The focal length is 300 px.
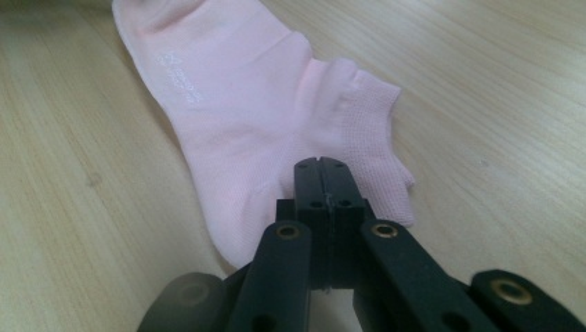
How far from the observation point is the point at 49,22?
169 millimetres

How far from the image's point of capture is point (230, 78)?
0.448 ft

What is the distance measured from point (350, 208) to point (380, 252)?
15 millimetres

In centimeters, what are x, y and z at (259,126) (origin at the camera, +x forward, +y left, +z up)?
(11.2, 1.2, 1.4)

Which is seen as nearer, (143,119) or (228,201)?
(228,201)

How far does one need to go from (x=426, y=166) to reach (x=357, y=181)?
0.048m

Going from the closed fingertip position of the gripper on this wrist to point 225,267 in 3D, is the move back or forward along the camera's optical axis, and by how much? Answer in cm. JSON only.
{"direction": "back", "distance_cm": 2.6}

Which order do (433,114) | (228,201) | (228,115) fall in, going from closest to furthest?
(228,201) < (228,115) < (433,114)

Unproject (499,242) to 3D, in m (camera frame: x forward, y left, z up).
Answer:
(0.111, -0.077, -0.029)

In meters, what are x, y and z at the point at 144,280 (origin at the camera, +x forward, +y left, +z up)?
(0.098, 0.048, -0.037)

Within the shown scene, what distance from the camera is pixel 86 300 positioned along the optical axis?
0.307 feet

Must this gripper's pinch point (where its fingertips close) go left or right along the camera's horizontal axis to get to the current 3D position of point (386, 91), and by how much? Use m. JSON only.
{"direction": "right", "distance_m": 0.029}

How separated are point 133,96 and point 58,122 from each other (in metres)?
0.033

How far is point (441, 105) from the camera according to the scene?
0.490 feet

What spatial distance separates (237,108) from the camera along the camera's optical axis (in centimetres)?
11.9

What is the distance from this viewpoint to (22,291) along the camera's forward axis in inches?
3.72

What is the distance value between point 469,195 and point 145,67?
0.154 m

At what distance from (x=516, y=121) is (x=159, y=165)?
167mm

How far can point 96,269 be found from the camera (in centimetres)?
9.9

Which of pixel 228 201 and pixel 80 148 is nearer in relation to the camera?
pixel 228 201

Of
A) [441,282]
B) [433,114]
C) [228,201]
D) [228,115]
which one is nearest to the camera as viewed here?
[441,282]

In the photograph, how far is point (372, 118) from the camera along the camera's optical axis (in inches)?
4.36

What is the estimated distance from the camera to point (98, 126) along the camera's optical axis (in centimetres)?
13.1

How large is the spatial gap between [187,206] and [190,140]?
2.5cm

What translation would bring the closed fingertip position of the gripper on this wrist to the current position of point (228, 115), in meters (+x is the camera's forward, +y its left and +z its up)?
(0.002, 0.033, 0.026)

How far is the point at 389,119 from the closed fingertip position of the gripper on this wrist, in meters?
0.037

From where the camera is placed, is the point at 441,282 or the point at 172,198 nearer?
the point at 441,282
